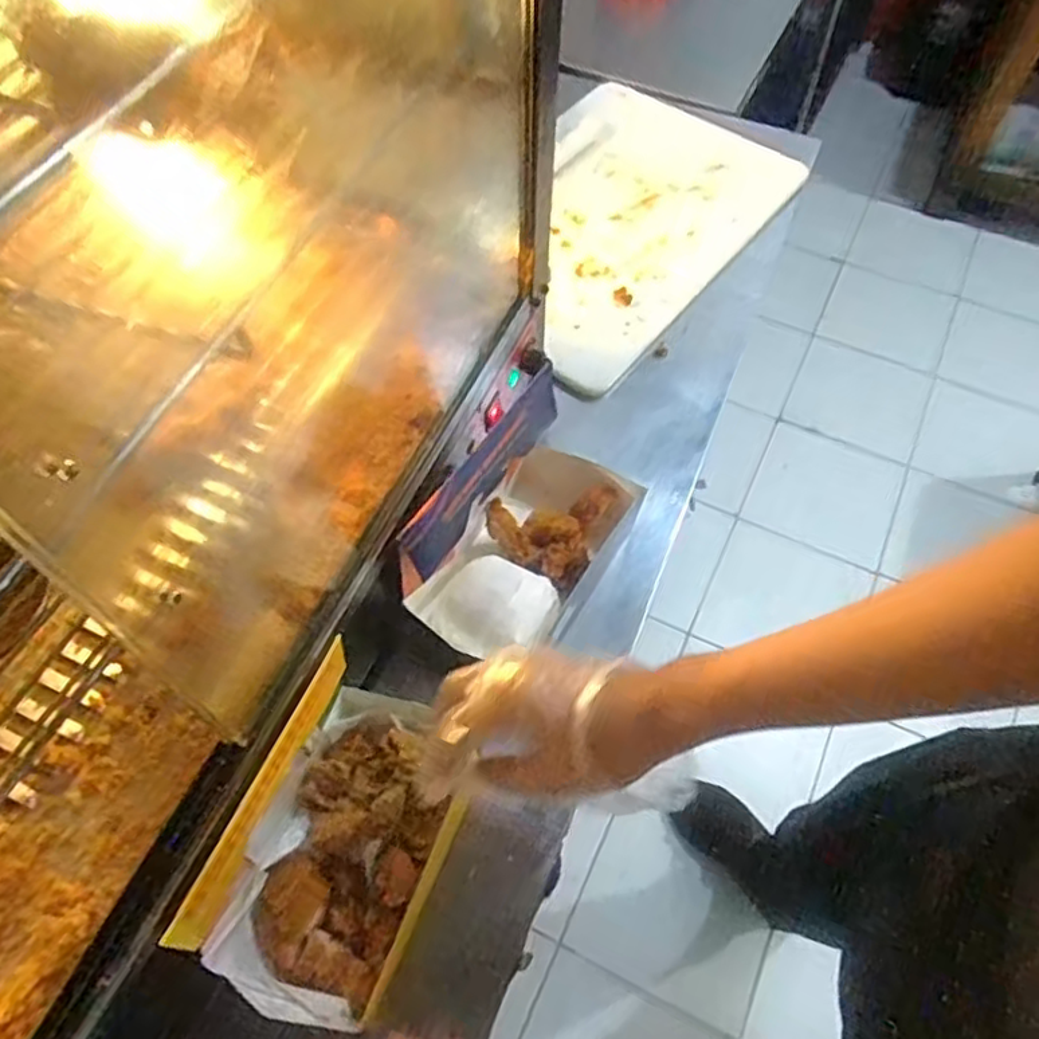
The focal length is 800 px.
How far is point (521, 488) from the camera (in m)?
0.558
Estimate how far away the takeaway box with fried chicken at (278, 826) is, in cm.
52.5
